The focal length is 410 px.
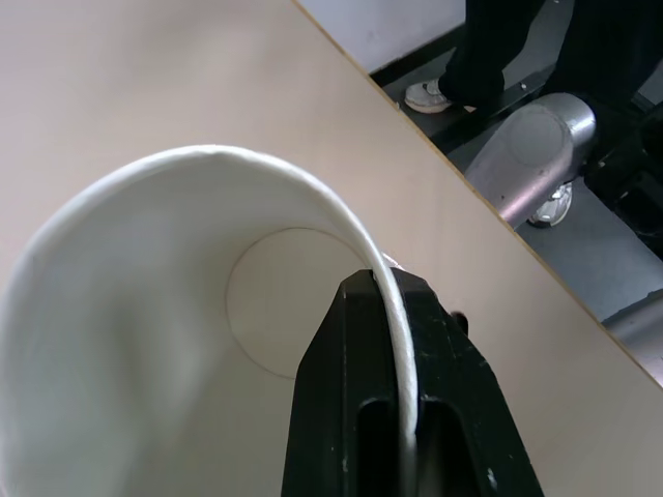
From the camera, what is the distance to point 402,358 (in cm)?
6.0

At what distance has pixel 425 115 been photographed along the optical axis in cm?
105.6

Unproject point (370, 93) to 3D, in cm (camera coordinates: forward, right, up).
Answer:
(32.2, 3.1, 12.4)

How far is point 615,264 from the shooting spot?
36.09 inches

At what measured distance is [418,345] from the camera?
6.2cm

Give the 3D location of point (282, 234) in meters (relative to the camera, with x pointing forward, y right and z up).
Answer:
(0.126, -0.015, 0.005)

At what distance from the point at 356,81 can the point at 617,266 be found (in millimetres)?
878

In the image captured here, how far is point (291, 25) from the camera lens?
1.160 feet

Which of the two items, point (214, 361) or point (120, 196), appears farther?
point (214, 361)

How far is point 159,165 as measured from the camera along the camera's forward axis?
62mm

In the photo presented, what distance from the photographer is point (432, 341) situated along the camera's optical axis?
0.063 meters

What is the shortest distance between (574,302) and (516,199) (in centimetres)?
14.8

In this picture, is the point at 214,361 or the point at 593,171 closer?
the point at 214,361

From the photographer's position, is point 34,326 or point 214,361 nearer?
point 34,326

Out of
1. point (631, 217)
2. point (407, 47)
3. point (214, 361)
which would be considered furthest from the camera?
point (407, 47)

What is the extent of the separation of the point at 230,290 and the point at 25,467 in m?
0.070

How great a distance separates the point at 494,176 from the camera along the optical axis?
39.7cm

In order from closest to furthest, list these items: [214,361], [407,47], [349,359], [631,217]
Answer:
[349,359] → [214,361] → [631,217] → [407,47]

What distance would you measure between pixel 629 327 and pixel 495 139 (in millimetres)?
203

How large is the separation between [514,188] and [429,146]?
0.129 metres

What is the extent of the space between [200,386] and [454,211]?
220 millimetres

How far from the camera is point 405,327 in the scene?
0.063m

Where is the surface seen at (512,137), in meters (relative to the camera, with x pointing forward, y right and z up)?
(0.379, 0.169, 0.106)
